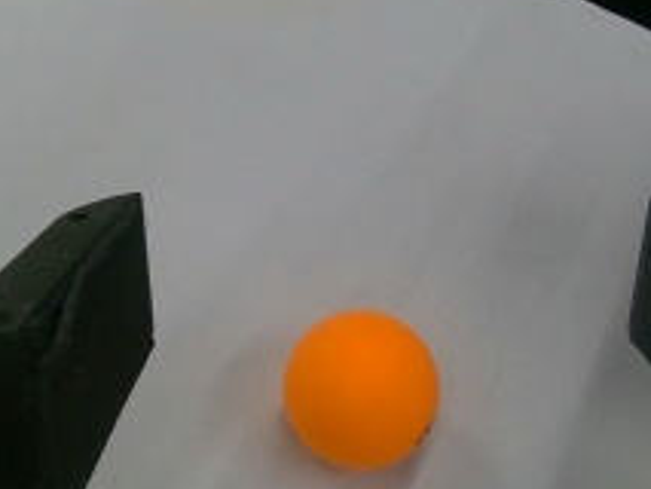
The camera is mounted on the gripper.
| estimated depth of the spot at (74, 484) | 7.6cm |
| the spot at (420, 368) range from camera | 16.5cm |
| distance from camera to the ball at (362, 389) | 15.7cm |
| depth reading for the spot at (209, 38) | 26.9cm |
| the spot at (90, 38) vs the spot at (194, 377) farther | The spot at (90, 38) |
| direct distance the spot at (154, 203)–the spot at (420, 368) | 10.6cm |
